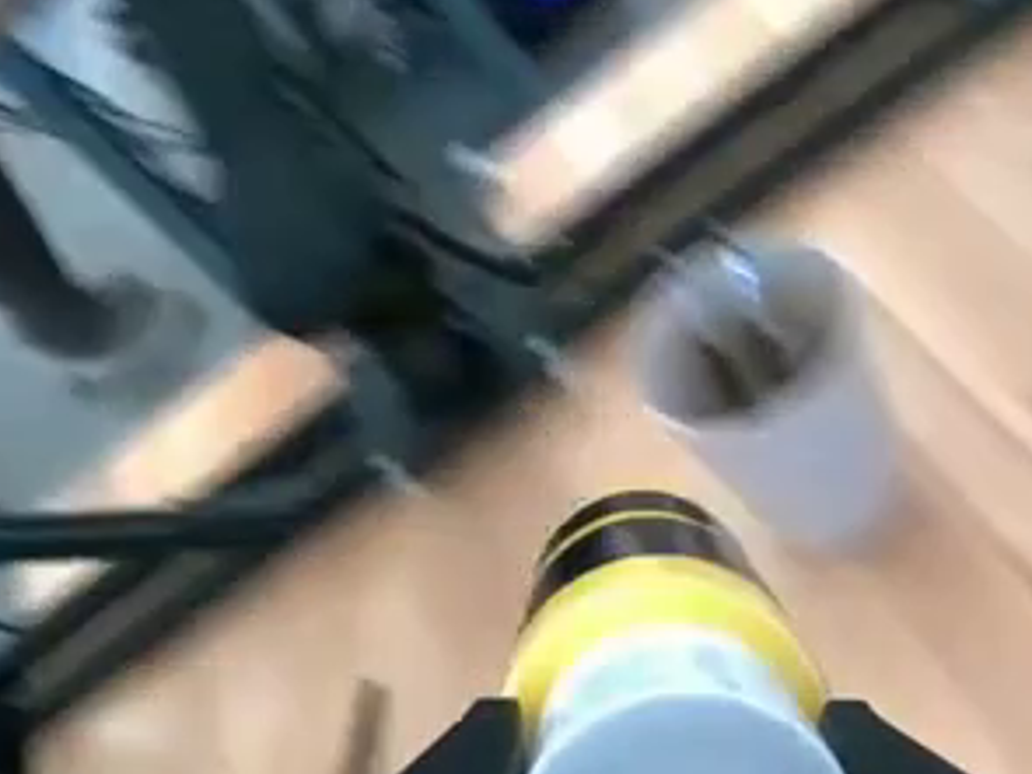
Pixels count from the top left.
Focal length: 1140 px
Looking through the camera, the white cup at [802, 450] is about 16 in away.
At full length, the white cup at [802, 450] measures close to 5 in.
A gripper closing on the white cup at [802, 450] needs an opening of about 3 in.
